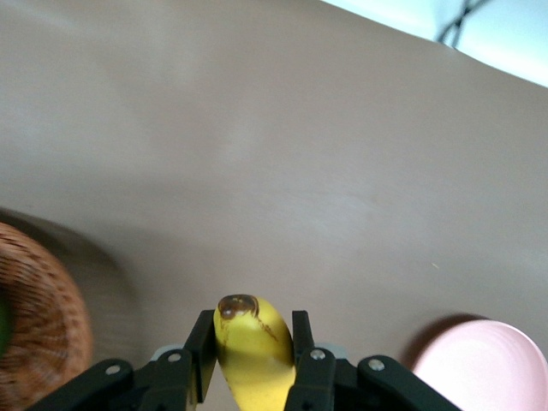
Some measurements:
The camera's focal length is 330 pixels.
> Pick the farther one: pixel (80, 344) or pixel (330, 13).
Pixel (330, 13) is the more distant one.
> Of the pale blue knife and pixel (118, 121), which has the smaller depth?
The camera can't see the pale blue knife from here.
> Depth estimate for the banana, please. In centimetres, please.
Close to 12.9 cm.
